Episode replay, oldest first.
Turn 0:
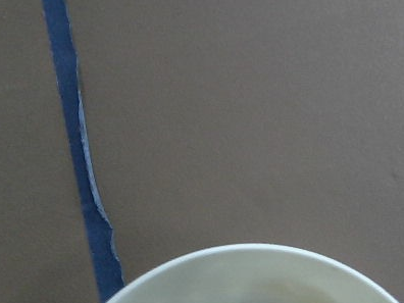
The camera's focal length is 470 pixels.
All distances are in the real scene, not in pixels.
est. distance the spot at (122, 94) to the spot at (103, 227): 5.6 cm.
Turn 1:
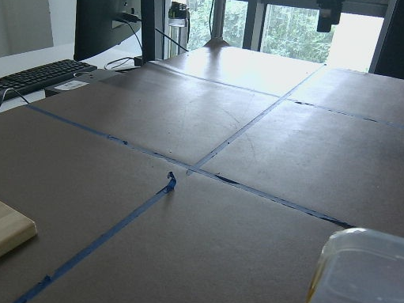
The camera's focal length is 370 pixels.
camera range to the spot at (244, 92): 89.2 cm.
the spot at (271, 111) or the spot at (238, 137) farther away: The spot at (271, 111).
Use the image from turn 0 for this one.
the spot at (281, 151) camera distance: 19.5 cm.
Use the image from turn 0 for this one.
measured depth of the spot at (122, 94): 20.4 cm.
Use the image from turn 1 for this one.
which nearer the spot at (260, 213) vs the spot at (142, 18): The spot at (260, 213).
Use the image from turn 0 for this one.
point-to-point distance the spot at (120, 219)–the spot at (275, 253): 7.3 cm.
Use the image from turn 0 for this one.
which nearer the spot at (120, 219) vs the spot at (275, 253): The spot at (275, 253).
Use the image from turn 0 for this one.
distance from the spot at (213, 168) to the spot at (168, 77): 4.4 cm.
